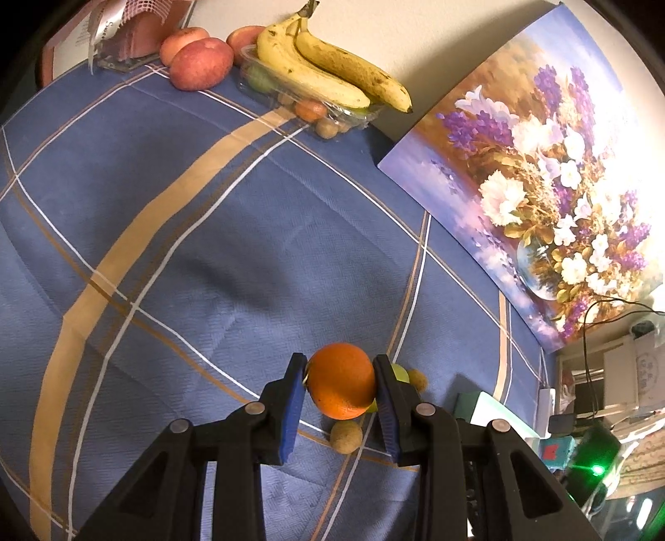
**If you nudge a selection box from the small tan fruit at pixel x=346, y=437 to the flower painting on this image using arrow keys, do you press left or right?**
Right

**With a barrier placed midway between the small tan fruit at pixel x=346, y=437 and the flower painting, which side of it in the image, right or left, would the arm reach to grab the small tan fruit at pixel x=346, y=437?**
Left

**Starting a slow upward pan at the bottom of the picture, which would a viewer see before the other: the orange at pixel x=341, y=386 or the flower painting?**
The orange

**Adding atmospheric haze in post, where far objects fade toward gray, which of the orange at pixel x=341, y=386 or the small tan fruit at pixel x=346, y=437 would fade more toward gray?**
The small tan fruit

